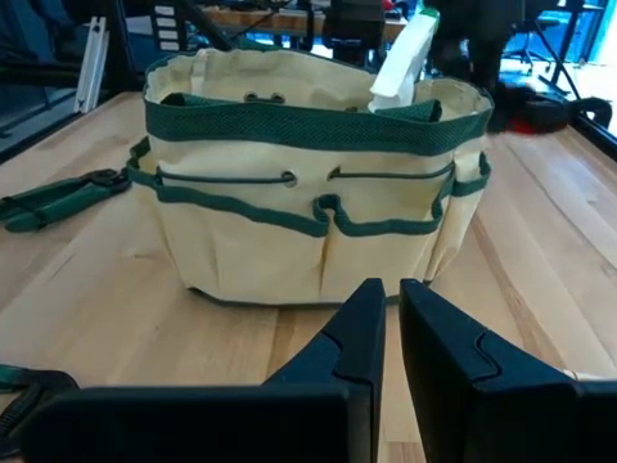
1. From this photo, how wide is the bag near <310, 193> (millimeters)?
Around 196 millimeters
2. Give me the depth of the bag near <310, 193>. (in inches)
Around 8.3 inches
